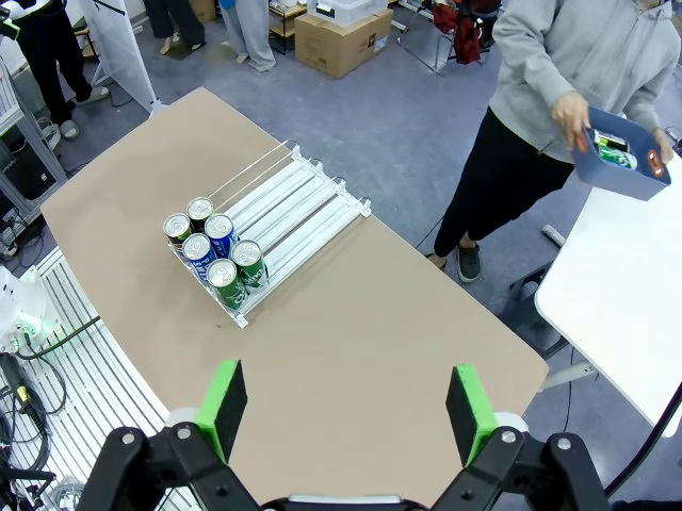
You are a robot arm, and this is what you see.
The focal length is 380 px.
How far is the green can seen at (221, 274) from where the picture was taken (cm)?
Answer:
61.7 cm
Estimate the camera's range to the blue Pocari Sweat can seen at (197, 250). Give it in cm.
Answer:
63.2 cm
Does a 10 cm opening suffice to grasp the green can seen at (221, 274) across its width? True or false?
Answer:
true
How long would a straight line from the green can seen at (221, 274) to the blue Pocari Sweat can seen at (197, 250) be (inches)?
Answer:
2.5 in
